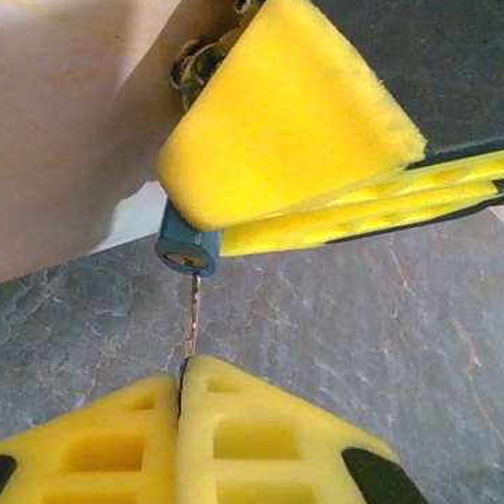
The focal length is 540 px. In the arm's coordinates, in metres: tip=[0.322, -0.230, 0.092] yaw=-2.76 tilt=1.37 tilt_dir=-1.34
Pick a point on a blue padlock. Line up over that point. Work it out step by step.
Blue padlock: at (183, 243)
Going straight down, the gripper lands: below the picture
Gap right in the picture ≈ -0.012 m
Gap up in the picture ≈ 0.015 m
Picture right, in the arm's axes = (cos(yaw), sin(yaw)) = (cos(-2.76), sin(-2.76)) = (-0.928, -0.372)
Picture up, in the arm's axes = (-sin(yaw), cos(yaw)) = (0.372, -0.928)
Move = gap right × picture right + gap up × picture up = -0.012 × (-0.928, -0.372) + 0.015 × (0.372, -0.928) = (0.017, -0.009) m
New position = tip + move = (0.322, -0.230) + (0.017, -0.009) = (0.339, -0.239) m
Distance to move = √(0.017² + (-0.009)²) = 0.019 m
Lined up to begin with (within 0.02 m)? 0.019 < 0.02, so yes
